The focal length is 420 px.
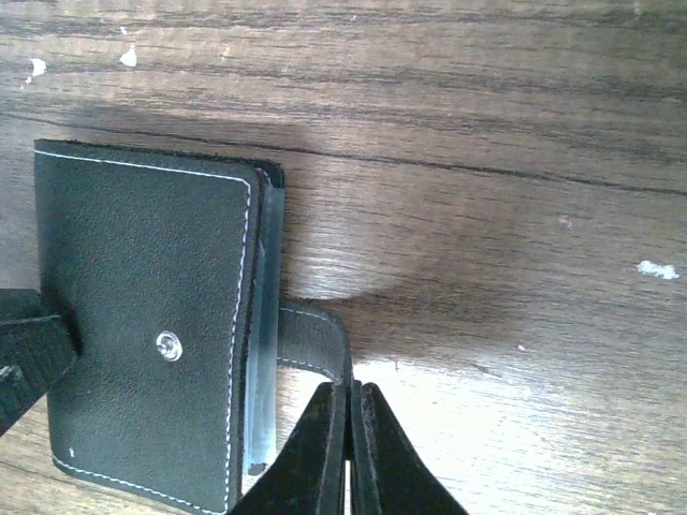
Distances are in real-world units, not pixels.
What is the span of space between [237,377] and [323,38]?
0.307 ft

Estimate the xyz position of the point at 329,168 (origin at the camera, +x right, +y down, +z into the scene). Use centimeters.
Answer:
(-0.4, -2.5, 11.9)

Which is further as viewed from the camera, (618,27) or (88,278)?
(88,278)

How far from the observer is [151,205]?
0.109 m

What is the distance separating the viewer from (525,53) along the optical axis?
0.103 m

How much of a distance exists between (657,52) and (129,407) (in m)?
0.167

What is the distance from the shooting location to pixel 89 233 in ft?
0.381

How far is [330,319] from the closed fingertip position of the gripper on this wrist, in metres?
0.032

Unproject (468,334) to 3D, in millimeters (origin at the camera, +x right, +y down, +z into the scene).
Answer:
(36, 22, 120)

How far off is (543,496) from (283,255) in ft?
0.350

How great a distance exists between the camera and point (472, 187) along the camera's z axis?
11.2 cm

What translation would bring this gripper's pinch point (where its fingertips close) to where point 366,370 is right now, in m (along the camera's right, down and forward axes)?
(0.006, 0.000, 0.034)

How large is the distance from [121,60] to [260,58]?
4.5 centimetres

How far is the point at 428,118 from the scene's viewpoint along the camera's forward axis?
111 millimetres

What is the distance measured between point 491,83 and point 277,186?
0.199ft

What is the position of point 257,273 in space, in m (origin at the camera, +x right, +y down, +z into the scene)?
(-0.021, 0.004, 0.106)

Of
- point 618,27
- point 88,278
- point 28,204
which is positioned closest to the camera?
point 618,27

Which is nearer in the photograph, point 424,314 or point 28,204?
point 424,314

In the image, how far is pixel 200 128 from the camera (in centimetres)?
12.5

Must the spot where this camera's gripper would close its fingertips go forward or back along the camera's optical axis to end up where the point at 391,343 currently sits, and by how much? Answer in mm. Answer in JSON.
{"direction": "forward", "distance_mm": 30}

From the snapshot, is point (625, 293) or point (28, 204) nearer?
point (625, 293)

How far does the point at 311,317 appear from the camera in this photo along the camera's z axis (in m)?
0.123

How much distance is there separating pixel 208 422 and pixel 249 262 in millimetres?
48

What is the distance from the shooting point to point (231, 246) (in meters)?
0.104

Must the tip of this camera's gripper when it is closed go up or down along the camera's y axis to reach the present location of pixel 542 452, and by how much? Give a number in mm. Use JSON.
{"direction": "down", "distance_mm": 23}

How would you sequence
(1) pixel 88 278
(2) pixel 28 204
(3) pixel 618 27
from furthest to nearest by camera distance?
1. (2) pixel 28 204
2. (1) pixel 88 278
3. (3) pixel 618 27

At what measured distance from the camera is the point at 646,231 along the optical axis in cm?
10.5
